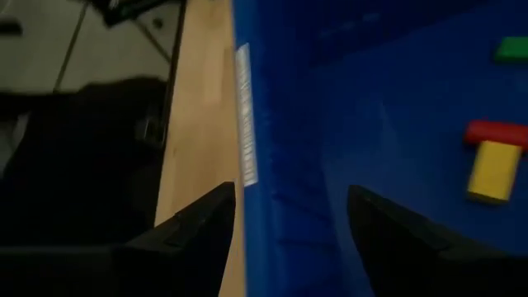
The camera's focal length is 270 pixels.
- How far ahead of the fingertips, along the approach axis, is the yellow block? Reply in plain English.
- It's 0.148 metres.
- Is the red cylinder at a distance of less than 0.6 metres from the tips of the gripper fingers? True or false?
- True
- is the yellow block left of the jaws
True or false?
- False
